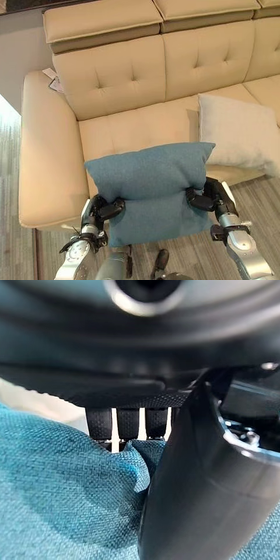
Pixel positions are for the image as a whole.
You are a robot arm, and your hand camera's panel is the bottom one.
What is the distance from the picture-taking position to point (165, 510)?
3.61 inches

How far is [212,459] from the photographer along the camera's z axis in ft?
0.223

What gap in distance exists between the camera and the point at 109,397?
0.290 feet

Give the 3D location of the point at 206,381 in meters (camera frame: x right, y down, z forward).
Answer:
(0.027, -0.016, 0.072)

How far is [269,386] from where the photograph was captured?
66 millimetres

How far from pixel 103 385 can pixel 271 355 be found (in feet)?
0.195

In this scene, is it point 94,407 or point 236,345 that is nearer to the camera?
point 236,345

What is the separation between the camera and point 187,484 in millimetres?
80

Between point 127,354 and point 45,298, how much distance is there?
0.025 meters

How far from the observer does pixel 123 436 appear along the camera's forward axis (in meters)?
0.139

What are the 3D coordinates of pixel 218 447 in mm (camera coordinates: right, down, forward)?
(29, 10, 65)

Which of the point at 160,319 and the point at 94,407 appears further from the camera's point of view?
the point at 94,407

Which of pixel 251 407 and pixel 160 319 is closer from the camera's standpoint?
pixel 160 319

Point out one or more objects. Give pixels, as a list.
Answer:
- teal cloth [36,501]

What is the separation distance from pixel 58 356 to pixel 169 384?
0.045m

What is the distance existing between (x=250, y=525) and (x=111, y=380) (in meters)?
0.087

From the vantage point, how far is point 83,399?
0.091 metres

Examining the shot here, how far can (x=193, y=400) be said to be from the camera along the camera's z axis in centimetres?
7.5
